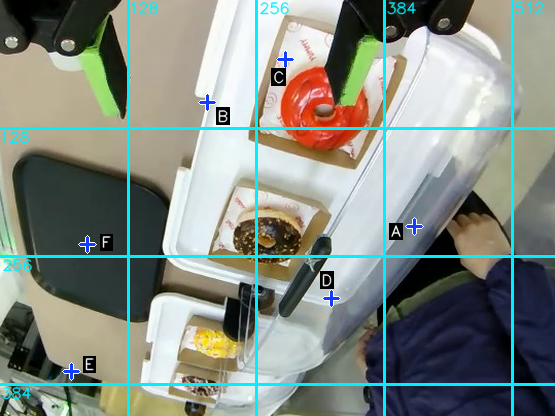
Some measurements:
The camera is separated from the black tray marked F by 56.8cm.
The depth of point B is 39.6cm.
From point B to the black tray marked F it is 34.6cm.
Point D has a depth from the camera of 60.0cm.
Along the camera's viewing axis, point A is 47.8cm out.
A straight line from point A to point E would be 156.8cm long.
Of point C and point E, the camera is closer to point C.
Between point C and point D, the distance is 38.7cm.
